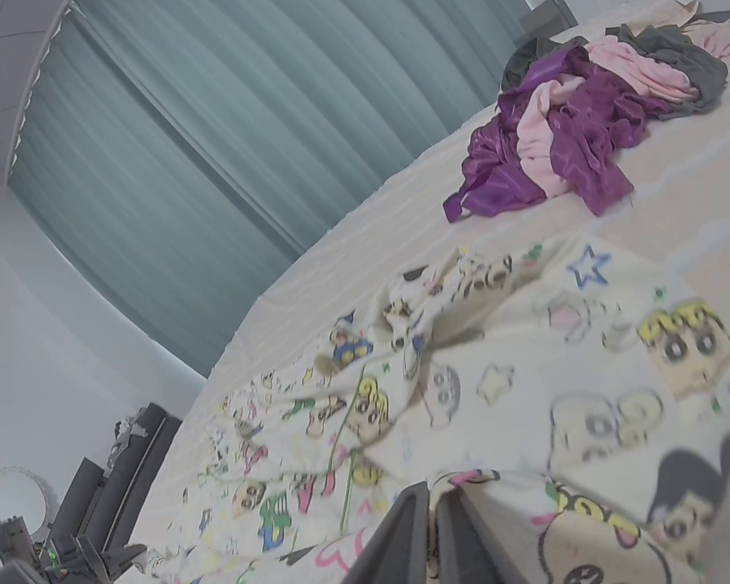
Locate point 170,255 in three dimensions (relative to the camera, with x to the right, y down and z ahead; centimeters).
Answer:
(-129.0, -26.2, 186.7)

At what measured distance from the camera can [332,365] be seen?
0.255m

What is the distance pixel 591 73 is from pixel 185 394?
2.889m

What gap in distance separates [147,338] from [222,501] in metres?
2.573

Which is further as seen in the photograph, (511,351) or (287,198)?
(287,198)

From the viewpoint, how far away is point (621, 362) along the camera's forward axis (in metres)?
0.094

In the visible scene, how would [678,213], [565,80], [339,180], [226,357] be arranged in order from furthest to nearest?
[339,180], [226,357], [565,80], [678,213]

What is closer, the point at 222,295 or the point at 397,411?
the point at 397,411

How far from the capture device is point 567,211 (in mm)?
217

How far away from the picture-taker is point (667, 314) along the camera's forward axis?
0.083 metres

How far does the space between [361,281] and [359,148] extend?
47.05 inches

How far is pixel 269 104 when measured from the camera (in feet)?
4.520

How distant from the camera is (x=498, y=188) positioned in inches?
11.88

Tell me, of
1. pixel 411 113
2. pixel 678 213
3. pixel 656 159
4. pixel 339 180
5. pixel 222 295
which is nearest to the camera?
pixel 678 213

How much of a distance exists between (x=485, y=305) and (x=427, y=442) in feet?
0.303

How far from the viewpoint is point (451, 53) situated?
120.9cm

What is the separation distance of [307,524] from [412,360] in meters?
0.139

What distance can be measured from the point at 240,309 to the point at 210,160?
95.8 cm

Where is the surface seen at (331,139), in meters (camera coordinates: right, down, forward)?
(-0.182, -0.751, 1.434)

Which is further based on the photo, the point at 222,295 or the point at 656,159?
the point at 222,295

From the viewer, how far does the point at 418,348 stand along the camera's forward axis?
18.9cm

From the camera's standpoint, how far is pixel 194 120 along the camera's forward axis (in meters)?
1.441

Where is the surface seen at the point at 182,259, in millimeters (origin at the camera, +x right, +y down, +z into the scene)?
(-1196, -231, 1870)
